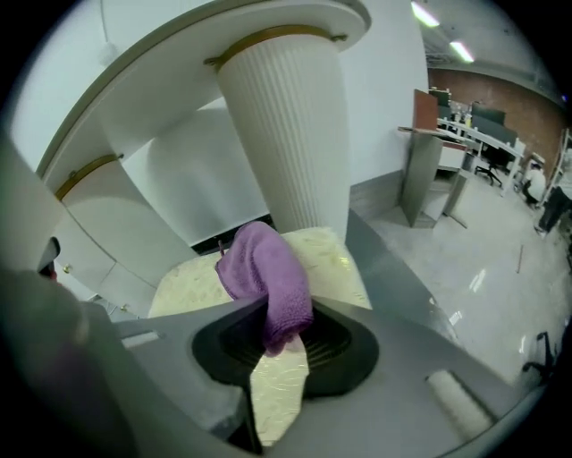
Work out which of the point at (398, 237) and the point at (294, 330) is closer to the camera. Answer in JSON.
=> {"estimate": "point at (294, 330)"}
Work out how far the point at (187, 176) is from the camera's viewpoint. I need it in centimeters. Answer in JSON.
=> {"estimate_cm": 55.9}
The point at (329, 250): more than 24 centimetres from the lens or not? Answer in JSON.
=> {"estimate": false}
